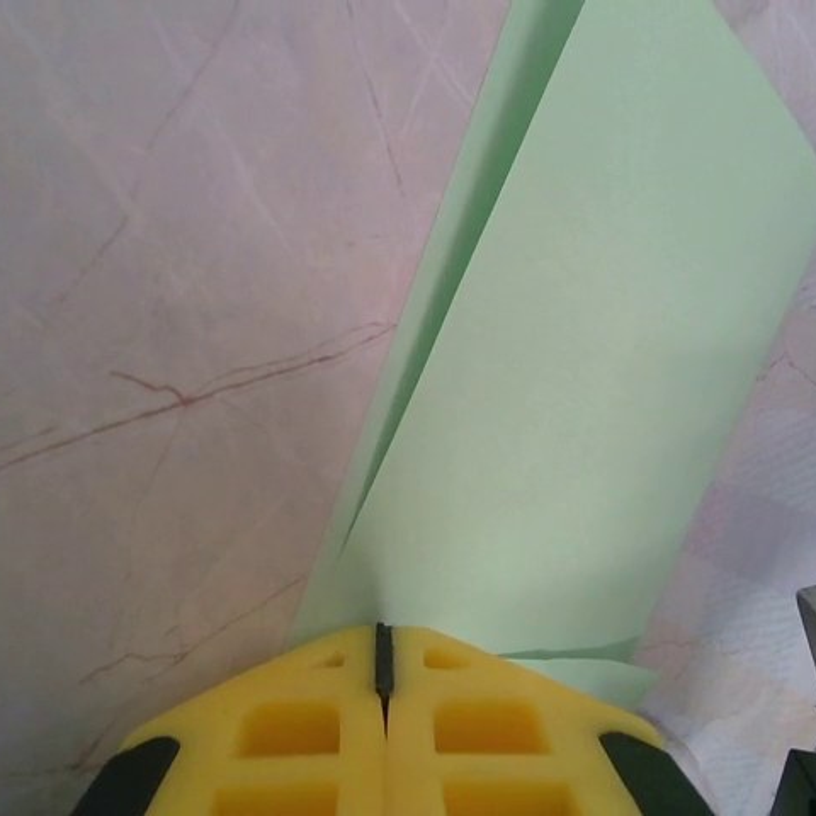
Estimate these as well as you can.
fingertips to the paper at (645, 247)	8 centimetres.
